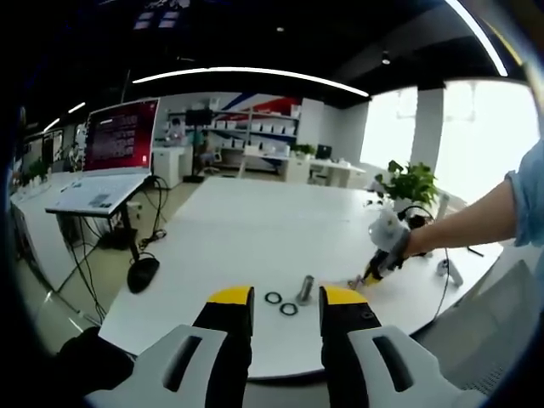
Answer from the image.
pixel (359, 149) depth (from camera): 4.04 metres
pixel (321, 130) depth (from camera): 5.24 metres
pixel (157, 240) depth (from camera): 0.44 metres
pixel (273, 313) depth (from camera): 0.31 metres
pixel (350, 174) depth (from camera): 3.36 metres
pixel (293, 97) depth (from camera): 4.79 metres
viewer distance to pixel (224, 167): 4.54 metres
